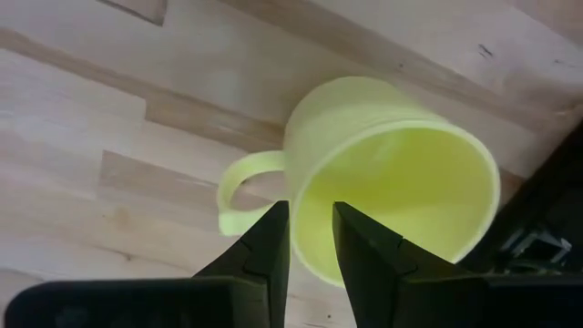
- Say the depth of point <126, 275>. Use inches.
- I'd say 9.8 in.
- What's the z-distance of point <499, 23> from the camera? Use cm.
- It's roughly 17.0 cm from the lens.
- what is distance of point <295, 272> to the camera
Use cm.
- I'd say 26.0 cm.
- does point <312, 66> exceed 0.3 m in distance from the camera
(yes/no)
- No.
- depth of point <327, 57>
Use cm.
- Approximately 17.5 cm.
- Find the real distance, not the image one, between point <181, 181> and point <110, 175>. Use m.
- 0.048 m or so.
